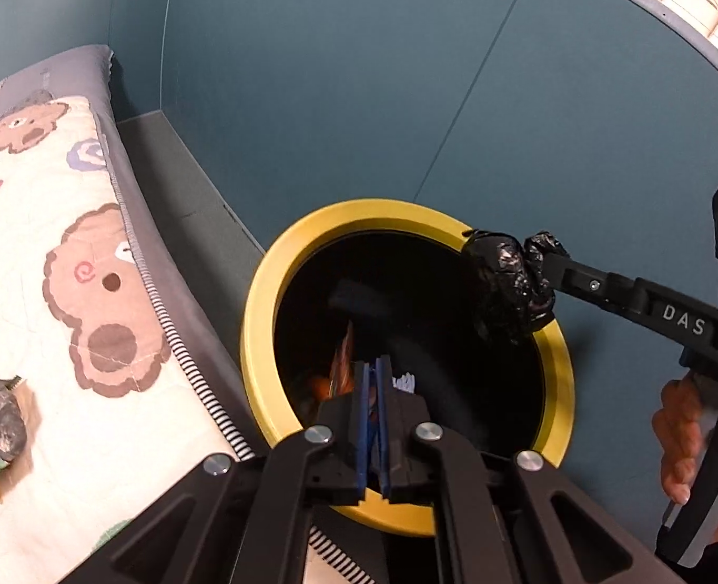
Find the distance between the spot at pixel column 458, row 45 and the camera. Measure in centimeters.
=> 29.5 cm
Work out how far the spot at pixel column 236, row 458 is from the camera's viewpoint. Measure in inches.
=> 6.2 in
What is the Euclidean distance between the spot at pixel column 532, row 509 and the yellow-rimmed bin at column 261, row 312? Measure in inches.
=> 6.7 in
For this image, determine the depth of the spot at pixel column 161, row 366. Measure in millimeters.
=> 177 mm
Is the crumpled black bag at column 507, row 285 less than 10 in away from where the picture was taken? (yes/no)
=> yes
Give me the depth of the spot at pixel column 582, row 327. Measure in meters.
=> 0.334 m
